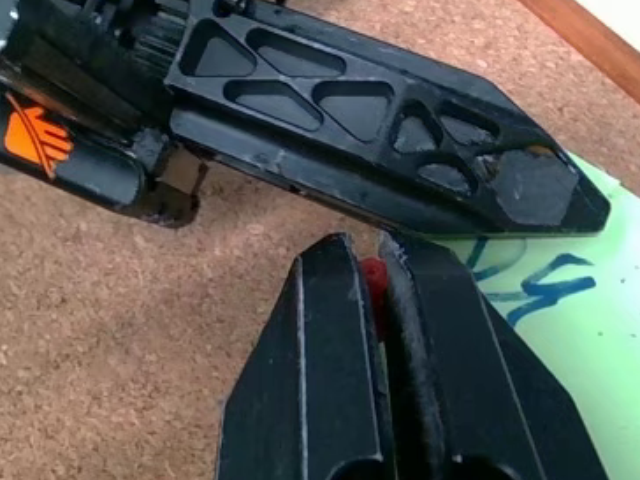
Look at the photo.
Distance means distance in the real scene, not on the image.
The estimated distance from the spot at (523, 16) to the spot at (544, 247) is 17.3 centimeters.
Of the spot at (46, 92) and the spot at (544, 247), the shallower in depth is the spot at (46, 92).
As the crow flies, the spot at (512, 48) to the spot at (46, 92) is 20.0 centimeters.
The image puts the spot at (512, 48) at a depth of 25.3 centimeters.
